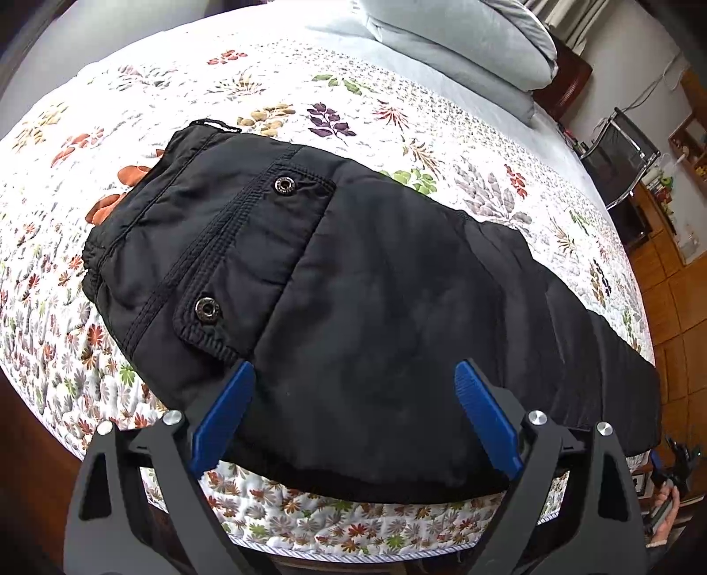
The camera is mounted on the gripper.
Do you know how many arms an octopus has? Eight arms.
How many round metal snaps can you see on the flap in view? I can see two round metal snaps.
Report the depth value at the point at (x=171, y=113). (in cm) 22
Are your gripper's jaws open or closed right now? My gripper is open.
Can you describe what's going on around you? A black padded garment is lying on a bed covered with a white quilt printed with colourful leaves. There are pale pillows at the far end of the bed, and a dark chair and wooden furniture off to the right. A hand holding another gripper is partly visible at the right edge.
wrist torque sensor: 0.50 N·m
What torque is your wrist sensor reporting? 0.50 N·m
